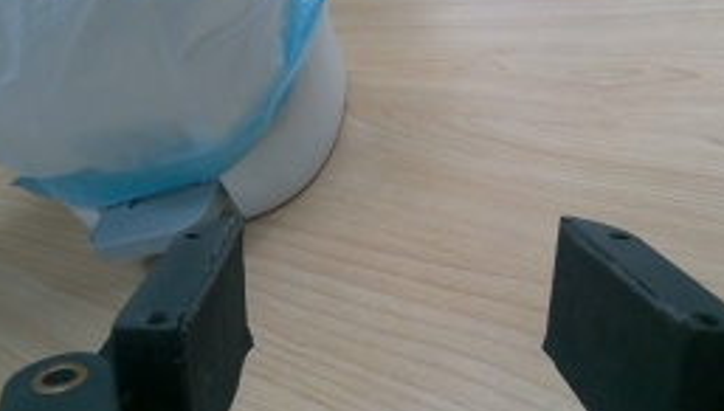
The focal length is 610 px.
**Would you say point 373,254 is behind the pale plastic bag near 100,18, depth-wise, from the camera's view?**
yes

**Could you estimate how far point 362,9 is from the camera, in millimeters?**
Around 495 mm.

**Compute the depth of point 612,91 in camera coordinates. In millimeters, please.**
About 315 mm from the camera.

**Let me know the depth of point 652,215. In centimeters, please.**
Roughly 25 cm from the viewpoint.

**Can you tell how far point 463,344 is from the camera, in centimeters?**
Close to 23 cm.

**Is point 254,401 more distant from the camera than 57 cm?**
no

